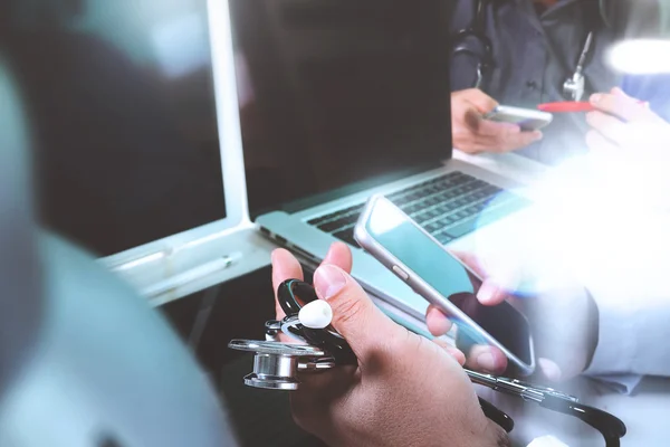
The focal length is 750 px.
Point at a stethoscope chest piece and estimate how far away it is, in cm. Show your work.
Position in the image: (280, 362)
Edges: (228, 346), (334, 364)
Size in the image = √((334 − 228)² + (364 − 346)²) = 108 px
Physical size ≈ 5.5 cm
Depth = focal length × physical size / size in the image = 750 × 5.5 / 108 = 38.2 cm
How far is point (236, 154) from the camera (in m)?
0.609
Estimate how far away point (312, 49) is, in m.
0.631
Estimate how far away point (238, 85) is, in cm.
58.7
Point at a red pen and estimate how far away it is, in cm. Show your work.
Position in the image: (572, 106)
Edges: (537, 107), (648, 103)
Size in the image = √((648 − 537)² + (107 − 103)²) = 111 px
Physical size ≈ 10.7 cm
Depth = focal length × physical size / size in the image = 750 × 10.7 / 111 = 72.3 cm
